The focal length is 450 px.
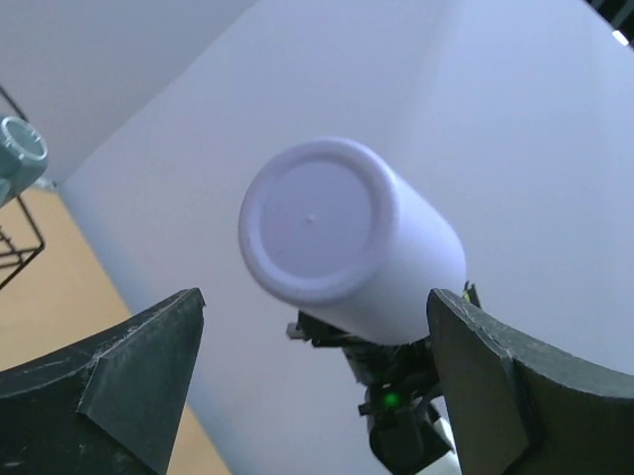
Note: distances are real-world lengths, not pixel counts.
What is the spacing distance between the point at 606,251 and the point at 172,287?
75.4 centimetres

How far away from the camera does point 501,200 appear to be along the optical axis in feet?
2.362

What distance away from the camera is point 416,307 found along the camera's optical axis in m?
0.206

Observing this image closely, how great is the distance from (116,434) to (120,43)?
2.614 ft

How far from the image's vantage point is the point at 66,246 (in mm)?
815

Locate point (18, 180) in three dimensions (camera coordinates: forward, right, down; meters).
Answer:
(0.445, -0.294, -0.056)

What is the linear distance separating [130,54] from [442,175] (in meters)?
0.572

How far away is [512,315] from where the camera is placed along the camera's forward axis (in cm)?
70.2

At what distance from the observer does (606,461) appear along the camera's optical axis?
0.055m

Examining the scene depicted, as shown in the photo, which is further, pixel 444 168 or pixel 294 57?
pixel 294 57

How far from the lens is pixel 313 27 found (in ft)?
2.695

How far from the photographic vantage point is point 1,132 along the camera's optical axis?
0.425m

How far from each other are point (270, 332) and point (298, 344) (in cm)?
5.7

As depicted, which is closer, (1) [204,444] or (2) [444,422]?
(2) [444,422]

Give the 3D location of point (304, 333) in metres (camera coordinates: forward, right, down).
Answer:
(0.300, -0.008, 0.066)

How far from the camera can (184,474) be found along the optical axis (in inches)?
26.80

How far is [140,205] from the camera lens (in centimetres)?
88.6

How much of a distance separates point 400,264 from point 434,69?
2.211 feet

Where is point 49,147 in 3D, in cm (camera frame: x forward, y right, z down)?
(84.3, -49.9, -16.7)

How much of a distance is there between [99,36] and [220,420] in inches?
26.68

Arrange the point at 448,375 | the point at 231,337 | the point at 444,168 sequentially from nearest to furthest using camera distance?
the point at 448,375, the point at 444,168, the point at 231,337

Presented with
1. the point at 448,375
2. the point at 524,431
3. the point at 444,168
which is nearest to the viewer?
the point at 524,431

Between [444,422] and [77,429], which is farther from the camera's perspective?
[444,422]
